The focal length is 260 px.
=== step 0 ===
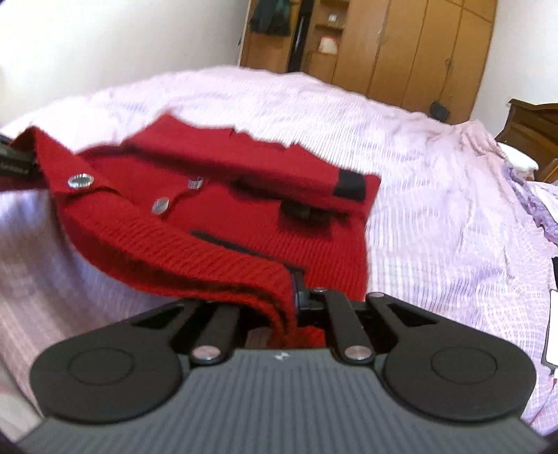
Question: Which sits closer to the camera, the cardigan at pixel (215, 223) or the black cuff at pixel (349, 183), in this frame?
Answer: cardigan

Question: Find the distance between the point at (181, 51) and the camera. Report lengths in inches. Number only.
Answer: 85.2

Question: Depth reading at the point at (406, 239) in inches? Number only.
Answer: 12.1

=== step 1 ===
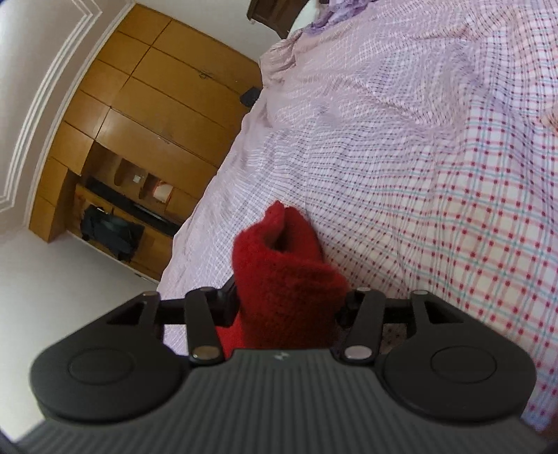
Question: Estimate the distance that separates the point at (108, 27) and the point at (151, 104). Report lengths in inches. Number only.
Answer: 51.2

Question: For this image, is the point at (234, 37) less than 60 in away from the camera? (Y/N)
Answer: N

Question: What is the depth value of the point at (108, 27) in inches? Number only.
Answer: 74.3

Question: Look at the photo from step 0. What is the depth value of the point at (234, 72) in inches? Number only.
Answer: 51.8

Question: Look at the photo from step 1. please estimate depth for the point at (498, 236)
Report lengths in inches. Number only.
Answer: 2.7

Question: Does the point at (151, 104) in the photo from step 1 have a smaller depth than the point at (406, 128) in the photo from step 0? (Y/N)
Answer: N

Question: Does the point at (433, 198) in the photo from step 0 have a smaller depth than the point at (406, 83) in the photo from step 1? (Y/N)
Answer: N

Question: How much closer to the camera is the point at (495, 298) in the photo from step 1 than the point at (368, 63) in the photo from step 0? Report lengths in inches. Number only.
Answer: 87.7

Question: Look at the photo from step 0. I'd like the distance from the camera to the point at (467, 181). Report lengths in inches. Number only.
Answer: 21.9

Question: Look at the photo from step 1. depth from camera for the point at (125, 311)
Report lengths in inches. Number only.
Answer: 2.9

